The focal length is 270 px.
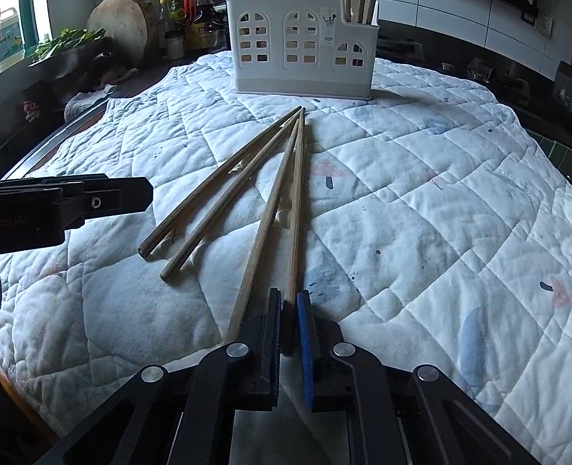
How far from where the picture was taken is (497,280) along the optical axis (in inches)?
5.21

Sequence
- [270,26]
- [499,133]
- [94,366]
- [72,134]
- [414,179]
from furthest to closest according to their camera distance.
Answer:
1. [72,134]
2. [499,133]
3. [270,26]
4. [414,179]
5. [94,366]

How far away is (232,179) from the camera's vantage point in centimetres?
19.8

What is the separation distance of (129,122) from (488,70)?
40.28 inches

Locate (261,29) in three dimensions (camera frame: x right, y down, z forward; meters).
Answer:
(-0.031, -0.251, 0.269)

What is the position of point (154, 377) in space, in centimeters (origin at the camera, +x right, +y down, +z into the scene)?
(-3.7, 4.1, 6.3)

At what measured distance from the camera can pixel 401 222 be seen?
16.8 cm

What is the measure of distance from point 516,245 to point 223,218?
0.702 feet

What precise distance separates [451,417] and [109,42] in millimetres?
1031

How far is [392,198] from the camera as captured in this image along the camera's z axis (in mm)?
185

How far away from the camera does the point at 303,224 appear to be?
0.548ft

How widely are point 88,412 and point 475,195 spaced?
29.9 centimetres

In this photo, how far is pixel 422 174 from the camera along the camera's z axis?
206mm

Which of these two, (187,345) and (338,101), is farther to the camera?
(338,101)

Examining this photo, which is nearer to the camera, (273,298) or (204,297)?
(273,298)

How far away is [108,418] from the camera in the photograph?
4.7 centimetres

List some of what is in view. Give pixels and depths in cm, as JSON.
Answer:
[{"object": "round wooden cutting board", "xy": [119, 22], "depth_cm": 53.8}, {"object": "white utensil holder", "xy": [301, 47], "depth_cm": 28.1}]

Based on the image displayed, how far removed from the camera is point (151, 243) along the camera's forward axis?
0.152 meters
